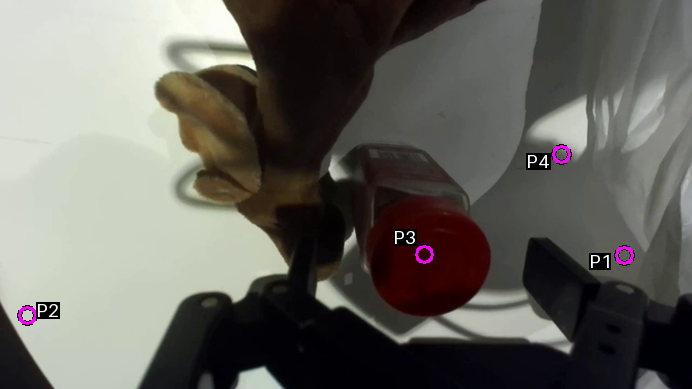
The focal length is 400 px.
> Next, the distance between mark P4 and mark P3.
~15.7 cm.
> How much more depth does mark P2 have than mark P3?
~12.8 cm.
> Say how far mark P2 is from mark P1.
~40.6 cm.
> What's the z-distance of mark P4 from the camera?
~24.4 cm.
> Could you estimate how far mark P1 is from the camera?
~27.2 cm.
